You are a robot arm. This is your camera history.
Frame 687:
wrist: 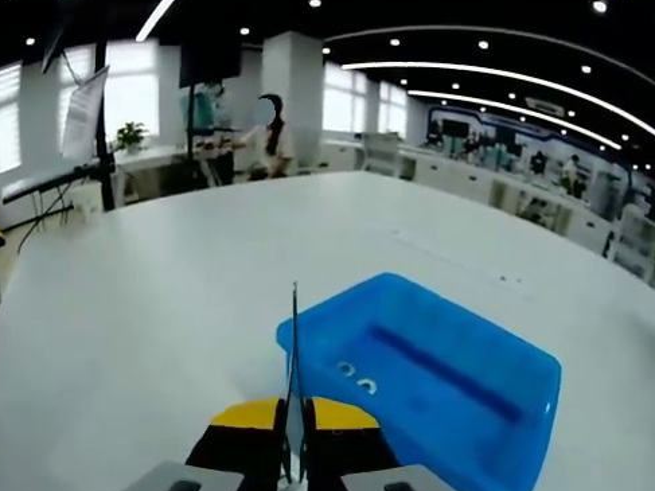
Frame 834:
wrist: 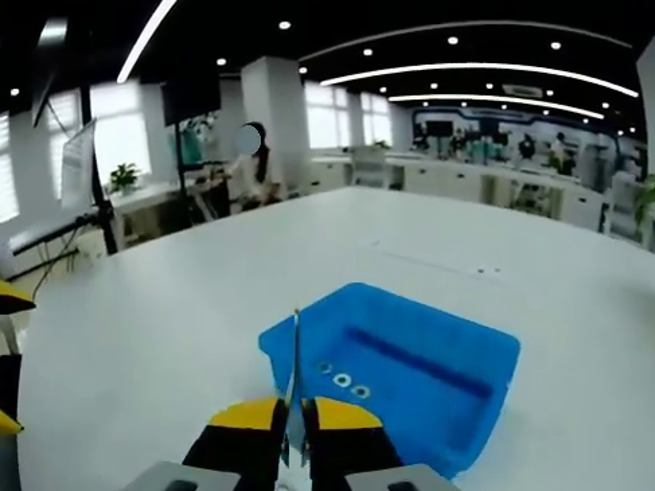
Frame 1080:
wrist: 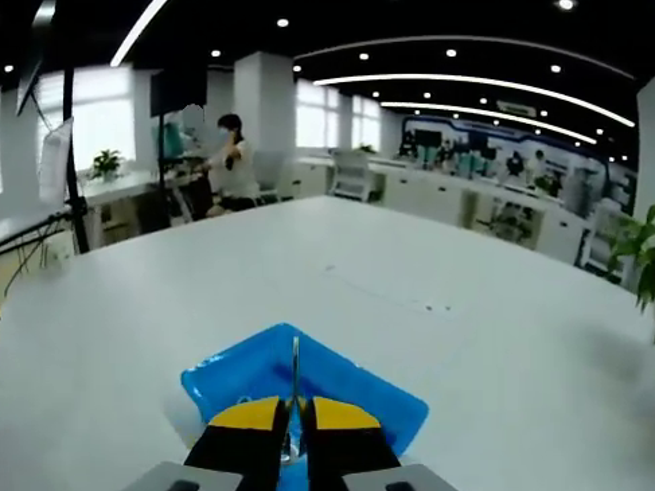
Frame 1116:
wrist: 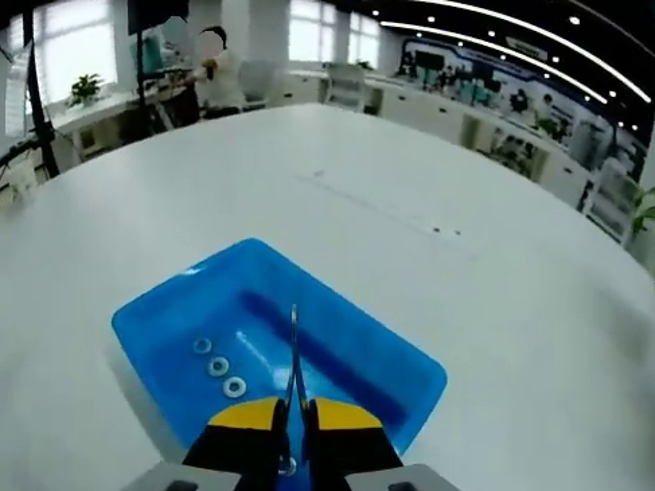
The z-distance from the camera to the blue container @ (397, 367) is fifteen centimetres.
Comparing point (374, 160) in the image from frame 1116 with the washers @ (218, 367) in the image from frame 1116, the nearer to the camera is the washers @ (218, 367) in the image from frame 1116.
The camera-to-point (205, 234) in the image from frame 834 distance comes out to sixty-four centimetres.
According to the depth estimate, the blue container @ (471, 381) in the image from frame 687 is eighteen centimetres from the camera.
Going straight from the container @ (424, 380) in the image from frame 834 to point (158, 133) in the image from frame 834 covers four hundred sixty-five centimetres.
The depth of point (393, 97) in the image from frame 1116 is two hundred thirty-one centimetres.
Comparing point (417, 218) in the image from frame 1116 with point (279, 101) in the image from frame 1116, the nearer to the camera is point (417, 218) in the image from frame 1116.
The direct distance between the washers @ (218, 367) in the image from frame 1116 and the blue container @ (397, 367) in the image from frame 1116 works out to twelve centimetres.
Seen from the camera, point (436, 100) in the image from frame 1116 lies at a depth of two hundred seven centimetres.
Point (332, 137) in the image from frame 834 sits five hundred fifty-three centimetres from the camera.
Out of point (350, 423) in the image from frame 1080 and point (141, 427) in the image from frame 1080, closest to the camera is point (350, 423) in the image from frame 1080.
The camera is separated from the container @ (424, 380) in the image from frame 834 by twenty-one centimetres.
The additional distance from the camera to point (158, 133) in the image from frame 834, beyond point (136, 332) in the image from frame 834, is three hundred thirty centimetres.
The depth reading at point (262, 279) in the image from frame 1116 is twenty-one centimetres.
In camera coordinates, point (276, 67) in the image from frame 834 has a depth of three hundred sixty-five centimetres.
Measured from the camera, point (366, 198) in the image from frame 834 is ninety-four centimetres away.
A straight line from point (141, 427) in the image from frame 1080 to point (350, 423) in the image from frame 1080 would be twenty-two centimetres long.
